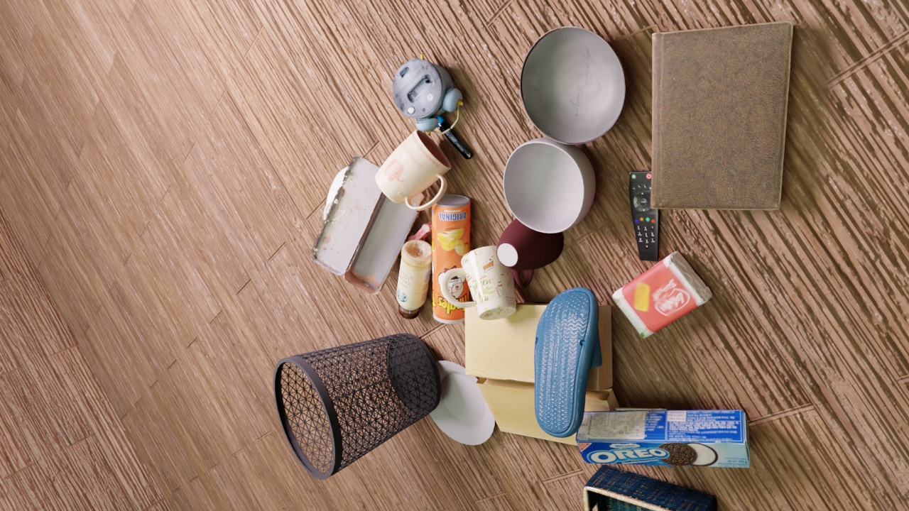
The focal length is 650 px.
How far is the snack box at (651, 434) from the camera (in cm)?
90.7
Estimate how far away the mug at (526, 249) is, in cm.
97.7
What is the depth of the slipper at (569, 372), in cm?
92.8
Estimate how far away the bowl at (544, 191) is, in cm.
91.9
